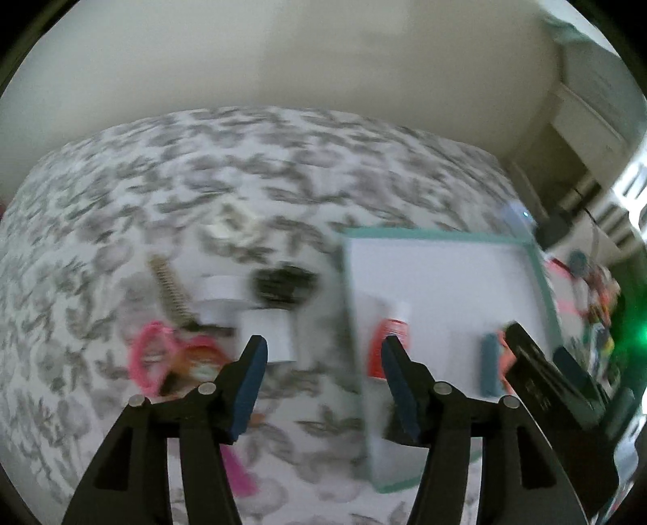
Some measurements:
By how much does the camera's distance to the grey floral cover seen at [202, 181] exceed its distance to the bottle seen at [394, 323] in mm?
67 millimeters
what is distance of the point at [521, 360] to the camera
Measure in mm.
108 millimeters
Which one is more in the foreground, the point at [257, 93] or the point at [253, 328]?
the point at [253, 328]
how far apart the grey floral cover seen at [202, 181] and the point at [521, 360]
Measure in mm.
352 millimeters
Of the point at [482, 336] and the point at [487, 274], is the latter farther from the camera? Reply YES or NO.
YES
